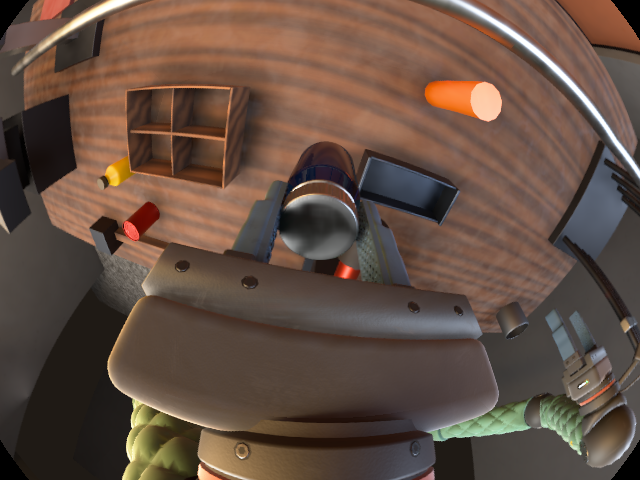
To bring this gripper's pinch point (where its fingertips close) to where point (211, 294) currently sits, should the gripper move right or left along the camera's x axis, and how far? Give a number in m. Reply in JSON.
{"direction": "left", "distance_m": 0.029}

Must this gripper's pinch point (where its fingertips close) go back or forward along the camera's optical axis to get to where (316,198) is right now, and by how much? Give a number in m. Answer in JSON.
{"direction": "back", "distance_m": 0.040}

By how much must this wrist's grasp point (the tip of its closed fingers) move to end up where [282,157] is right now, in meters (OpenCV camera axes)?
(-0.069, -0.125, 0.239)

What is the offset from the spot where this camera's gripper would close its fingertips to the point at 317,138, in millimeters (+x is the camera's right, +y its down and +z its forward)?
(-6, -150, 214)

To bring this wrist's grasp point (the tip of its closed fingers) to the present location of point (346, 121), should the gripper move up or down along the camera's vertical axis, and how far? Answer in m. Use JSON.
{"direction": "up", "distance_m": 0.173}

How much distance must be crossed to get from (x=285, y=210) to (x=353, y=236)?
0.04m

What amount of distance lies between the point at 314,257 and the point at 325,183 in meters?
0.04

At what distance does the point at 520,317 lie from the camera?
549 millimetres

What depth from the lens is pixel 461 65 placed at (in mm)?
252

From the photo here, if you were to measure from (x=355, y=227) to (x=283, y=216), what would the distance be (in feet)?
0.13

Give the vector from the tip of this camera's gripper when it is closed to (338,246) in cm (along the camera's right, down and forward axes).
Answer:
(0.9, 2.8, -2.3)

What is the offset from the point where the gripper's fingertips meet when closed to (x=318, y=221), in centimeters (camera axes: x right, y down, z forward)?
(-0.2, 1.5, -3.2)

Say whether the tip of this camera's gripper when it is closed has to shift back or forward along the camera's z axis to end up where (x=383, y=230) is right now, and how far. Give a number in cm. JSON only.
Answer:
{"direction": "back", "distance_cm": 2.9}

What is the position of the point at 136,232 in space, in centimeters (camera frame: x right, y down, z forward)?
(-42.5, -1.7, 40.7)

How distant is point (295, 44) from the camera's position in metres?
0.27

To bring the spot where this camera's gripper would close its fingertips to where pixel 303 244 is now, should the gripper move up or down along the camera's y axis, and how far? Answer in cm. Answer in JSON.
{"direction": "down", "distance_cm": 2.7}

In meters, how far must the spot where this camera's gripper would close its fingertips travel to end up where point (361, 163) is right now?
0.26

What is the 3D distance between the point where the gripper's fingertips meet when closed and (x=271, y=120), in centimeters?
28.1

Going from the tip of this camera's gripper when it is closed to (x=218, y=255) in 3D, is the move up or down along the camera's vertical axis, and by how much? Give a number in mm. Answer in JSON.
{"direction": "down", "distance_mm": 29}

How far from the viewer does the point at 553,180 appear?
0.34m
